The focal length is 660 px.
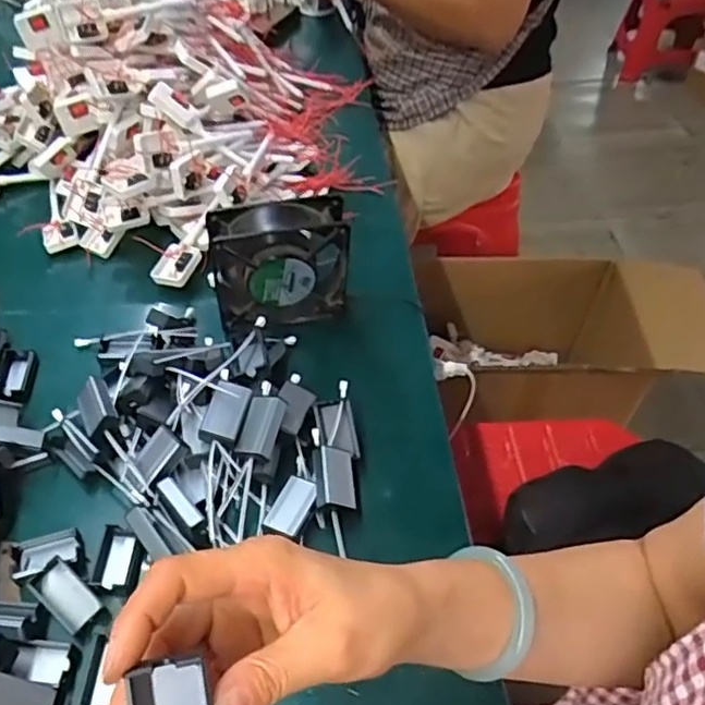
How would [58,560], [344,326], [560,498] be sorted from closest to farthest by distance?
[58,560] → [344,326] → [560,498]

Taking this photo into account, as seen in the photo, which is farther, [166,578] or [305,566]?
[305,566]

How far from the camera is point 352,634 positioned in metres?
0.26

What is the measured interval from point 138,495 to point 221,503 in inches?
2.59

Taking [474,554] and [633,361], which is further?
[633,361]

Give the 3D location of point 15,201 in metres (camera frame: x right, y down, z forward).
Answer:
(-0.427, -0.188, 0.816)

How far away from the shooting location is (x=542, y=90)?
3.770ft

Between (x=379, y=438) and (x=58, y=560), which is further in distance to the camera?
(x=379, y=438)

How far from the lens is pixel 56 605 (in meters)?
0.44

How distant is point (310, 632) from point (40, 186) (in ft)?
2.44

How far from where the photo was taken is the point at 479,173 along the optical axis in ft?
3.89

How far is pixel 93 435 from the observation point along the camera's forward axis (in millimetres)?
514

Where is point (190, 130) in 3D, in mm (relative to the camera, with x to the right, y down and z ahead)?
(-178, -233, 725)

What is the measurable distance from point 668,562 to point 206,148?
586mm

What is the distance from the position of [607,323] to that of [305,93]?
0.78 m

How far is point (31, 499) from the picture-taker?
0.51m

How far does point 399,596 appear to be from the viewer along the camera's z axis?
28.0 cm

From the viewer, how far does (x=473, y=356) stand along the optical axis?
1.31m

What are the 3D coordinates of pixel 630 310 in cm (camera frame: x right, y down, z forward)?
(53.5, -7.0, 139.7)

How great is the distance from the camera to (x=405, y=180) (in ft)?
3.80

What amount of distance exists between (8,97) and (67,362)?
0.38 metres

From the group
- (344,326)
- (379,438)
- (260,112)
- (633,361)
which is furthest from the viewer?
(633,361)

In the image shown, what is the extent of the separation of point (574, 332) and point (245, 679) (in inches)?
50.99
